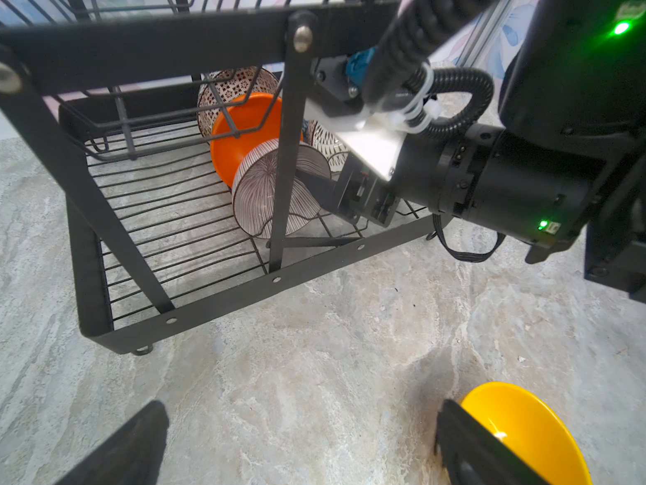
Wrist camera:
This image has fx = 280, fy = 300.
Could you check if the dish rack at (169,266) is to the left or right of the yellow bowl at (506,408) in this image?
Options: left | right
left
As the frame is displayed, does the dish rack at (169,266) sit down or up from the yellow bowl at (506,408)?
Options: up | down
up
